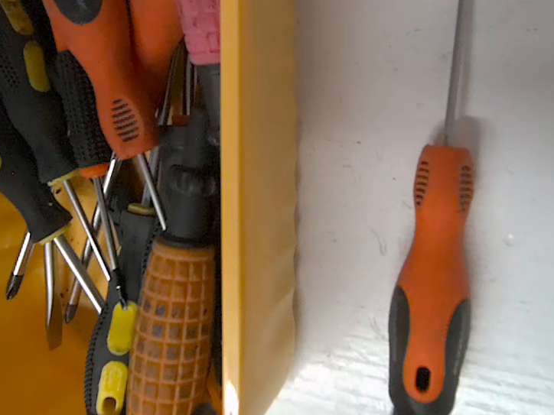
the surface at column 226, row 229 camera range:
14 centimeters
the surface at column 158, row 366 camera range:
17 centimeters
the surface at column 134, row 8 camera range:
18 centimeters
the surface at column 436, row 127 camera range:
17 centimeters
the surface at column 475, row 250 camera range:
18 centimeters
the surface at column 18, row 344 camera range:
25 centimeters
